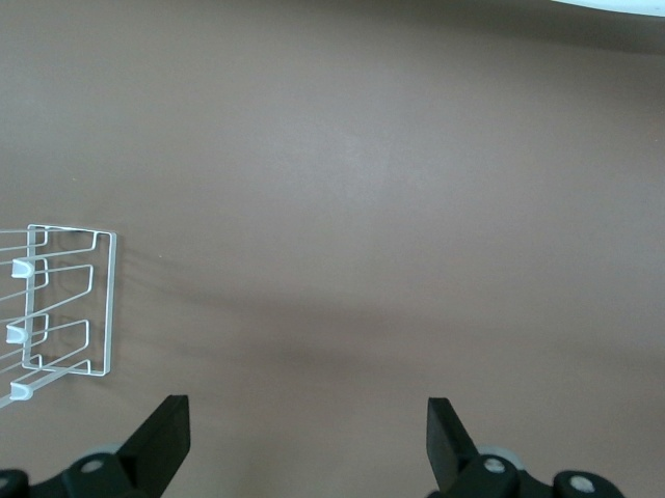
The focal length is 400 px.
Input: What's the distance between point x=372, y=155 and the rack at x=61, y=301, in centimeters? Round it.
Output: 53 centimeters
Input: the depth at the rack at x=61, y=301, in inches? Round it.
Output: 25 inches
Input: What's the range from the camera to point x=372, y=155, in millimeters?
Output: 587 millimeters
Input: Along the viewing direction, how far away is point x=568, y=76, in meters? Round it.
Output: 0.56 meters
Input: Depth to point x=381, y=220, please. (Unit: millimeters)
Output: 596 millimeters
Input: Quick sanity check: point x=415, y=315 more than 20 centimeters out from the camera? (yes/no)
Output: yes
